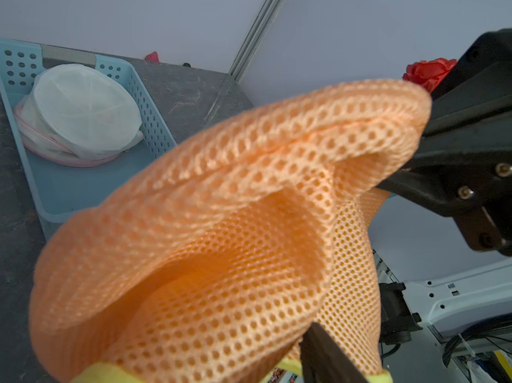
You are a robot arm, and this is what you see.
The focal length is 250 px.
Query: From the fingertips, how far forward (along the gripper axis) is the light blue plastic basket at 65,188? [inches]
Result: Roughly 10.7 in.
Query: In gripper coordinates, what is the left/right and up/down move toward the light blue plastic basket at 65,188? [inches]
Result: 9.6 in left, 2.7 in down.
